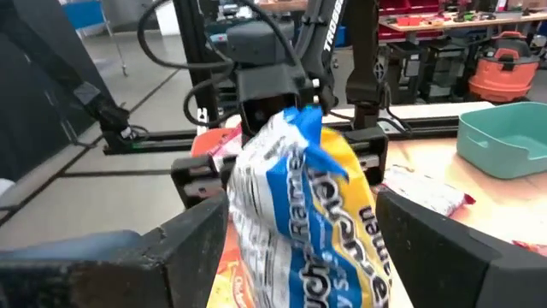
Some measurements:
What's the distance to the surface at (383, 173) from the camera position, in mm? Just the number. 248
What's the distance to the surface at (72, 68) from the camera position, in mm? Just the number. 546
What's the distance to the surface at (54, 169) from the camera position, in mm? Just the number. 2235
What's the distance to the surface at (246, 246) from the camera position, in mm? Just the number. 139
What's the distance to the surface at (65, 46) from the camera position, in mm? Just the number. 2485
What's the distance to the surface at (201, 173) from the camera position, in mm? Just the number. 233
